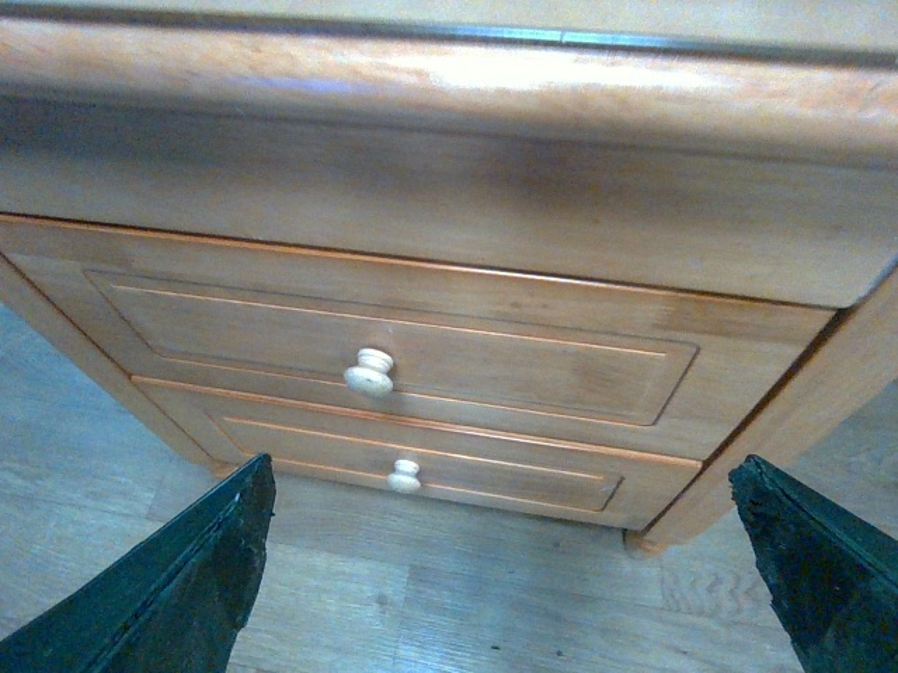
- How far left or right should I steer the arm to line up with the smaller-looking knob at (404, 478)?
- 4.0 cm to the left
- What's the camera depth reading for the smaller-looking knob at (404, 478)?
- 38.9 cm
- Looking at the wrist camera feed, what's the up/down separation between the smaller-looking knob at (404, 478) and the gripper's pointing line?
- 20.7 cm down
